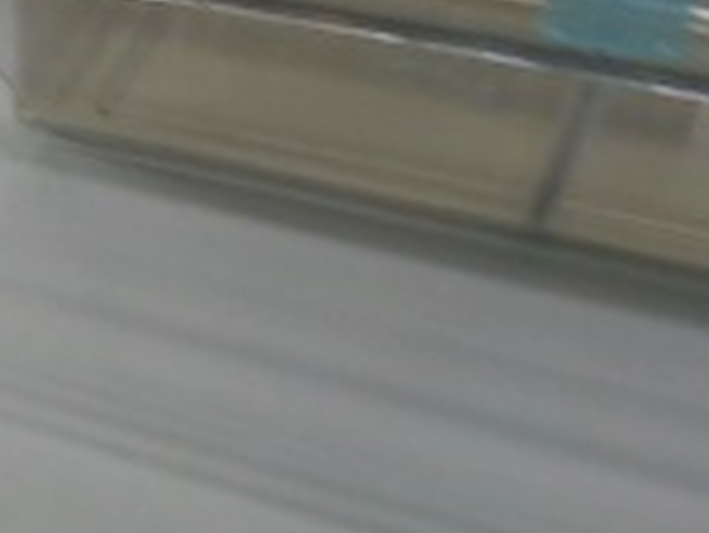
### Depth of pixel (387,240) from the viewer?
25 cm

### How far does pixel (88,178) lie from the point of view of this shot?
26 cm

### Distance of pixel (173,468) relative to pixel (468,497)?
6 cm

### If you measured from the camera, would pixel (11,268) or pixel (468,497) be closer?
pixel (468,497)

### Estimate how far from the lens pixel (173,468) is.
20 cm

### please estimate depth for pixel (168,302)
23 cm

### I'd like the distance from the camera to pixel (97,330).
22 cm

